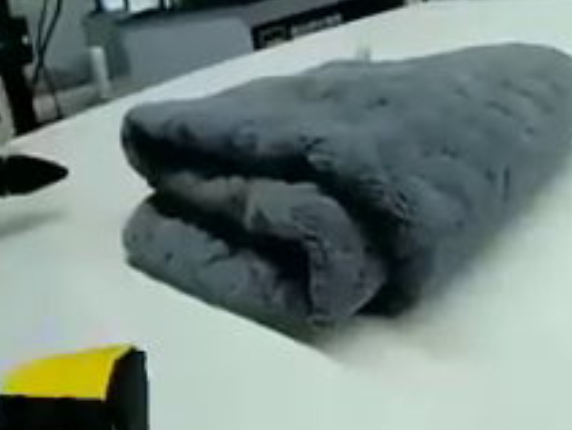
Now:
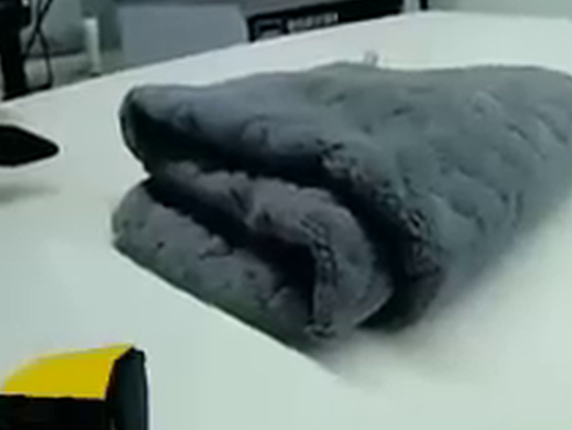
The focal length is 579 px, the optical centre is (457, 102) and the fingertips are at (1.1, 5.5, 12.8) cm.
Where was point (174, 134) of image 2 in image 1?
[171, 147]
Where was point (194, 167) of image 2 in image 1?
[194, 176]
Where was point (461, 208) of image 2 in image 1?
[445, 188]
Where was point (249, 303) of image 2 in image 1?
[255, 302]
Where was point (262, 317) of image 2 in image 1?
[270, 314]
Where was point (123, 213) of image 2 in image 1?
[132, 229]
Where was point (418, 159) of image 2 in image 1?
[399, 145]
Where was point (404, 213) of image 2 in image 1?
[387, 198]
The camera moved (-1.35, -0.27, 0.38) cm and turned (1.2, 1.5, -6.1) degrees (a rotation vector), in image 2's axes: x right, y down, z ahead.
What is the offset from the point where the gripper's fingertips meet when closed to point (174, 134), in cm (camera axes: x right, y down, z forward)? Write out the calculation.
Same point in image 1: (171, 147)
Lens distortion: too large to triangulate
Depth ≈ 23.4 cm
Right of the camera ≈ -12.6 cm
Down from the camera ≈ 1.4 cm
Offset = (right, down, depth) − fingertips = (-12.6, 1.4, 23.4) − (1.1, 5.5, 12.8) = (-13.7, -4.1, 10.6) cm
If I closed now, would that point be between the fingertips? no
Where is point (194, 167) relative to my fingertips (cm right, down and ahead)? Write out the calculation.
Same point in image 1: (194, 176)
Lens distortion: too large to triangulate
Depth ≈ 22.4 cm
Right of the camera ≈ -11.1 cm
Down from the camera ≈ 2.7 cm
Offset = (right, down, depth) − fingertips = (-11.1, 2.7, 22.4) − (1.1, 5.5, 12.8) = (-12.2, -2.8, 9.6) cm
If I closed now, would that point be between the fingertips? no
